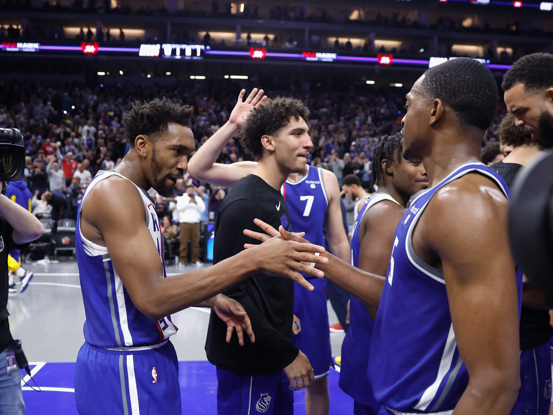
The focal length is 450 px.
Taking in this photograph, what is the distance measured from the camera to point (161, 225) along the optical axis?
33.7 feet

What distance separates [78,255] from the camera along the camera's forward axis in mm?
1943

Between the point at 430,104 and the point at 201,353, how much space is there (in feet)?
13.8

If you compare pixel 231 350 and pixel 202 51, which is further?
pixel 202 51

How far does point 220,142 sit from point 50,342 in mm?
3594

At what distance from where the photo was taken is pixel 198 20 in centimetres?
2447

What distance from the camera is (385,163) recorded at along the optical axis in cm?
272

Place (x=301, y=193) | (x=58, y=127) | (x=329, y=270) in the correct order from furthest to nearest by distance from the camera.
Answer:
1. (x=58, y=127)
2. (x=301, y=193)
3. (x=329, y=270)

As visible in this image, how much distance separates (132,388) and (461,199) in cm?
148

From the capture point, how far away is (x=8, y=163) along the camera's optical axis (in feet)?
7.72

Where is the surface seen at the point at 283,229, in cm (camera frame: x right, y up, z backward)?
(3, -9, -175)

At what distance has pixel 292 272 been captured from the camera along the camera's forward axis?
5.48 feet

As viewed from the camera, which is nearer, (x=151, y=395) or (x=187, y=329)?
(x=151, y=395)

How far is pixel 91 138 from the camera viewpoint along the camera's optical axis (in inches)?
619

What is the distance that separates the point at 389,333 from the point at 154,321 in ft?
3.43

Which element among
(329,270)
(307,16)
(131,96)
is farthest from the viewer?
(307,16)

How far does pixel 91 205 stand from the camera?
1.82 metres

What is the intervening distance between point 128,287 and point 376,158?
1.77 m

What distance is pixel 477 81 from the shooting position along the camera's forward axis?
55.6 inches

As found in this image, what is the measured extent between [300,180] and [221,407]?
178cm

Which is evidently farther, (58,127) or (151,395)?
(58,127)

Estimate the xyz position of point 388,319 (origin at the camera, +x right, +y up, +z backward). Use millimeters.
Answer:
(366, -364, -1451)

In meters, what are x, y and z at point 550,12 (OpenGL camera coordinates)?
(17.24, 12.28, -27.91)
